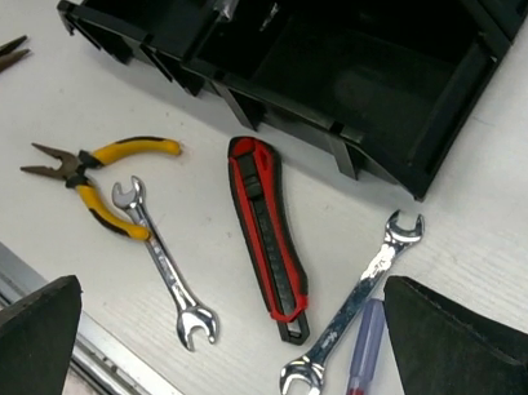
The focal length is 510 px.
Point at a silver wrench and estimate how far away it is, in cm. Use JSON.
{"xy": [305, 368], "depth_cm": 33.3}
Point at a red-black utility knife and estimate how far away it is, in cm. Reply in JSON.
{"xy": [253, 160], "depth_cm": 37.3}
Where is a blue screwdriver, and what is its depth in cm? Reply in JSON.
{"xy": [365, 351], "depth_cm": 31.8}
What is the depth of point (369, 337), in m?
0.320
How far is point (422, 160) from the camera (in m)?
0.313
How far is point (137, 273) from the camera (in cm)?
39.7
